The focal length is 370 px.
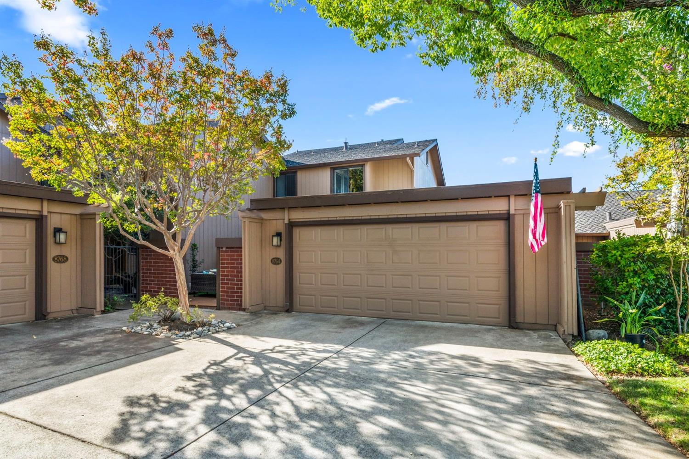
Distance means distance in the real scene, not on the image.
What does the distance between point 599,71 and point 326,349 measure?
5.21 meters

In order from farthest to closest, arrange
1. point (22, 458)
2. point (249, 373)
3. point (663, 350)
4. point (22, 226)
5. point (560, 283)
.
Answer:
point (22, 226) → point (560, 283) → point (663, 350) → point (249, 373) → point (22, 458)

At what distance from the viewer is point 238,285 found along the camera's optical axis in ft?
30.8

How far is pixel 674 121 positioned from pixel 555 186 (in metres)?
2.90

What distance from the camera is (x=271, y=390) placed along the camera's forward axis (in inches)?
160

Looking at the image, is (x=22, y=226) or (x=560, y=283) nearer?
(x=560, y=283)

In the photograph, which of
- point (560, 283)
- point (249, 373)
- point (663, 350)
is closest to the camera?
point (249, 373)

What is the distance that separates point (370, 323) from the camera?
7.75 meters

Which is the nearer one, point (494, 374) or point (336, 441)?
point (336, 441)

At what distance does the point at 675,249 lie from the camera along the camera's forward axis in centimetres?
582

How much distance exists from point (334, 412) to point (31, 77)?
6814mm

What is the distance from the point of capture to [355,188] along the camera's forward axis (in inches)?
567

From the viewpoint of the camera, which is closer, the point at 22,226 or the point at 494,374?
the point at 494,374

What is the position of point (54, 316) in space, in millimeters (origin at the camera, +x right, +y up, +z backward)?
(-6399, -1913, -8273)

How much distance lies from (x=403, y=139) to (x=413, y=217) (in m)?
10.6

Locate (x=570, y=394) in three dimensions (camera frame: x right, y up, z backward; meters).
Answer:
(2.41, -1.76, -3.99)

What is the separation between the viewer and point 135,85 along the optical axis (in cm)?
649

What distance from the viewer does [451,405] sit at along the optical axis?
12.1ft

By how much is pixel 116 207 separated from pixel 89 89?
6.97 feet

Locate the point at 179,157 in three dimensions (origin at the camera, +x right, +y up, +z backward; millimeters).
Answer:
(-2966, 1291, -6727)

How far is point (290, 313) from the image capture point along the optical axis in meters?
9.05

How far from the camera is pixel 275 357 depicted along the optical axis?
532cm

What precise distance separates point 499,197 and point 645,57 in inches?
119
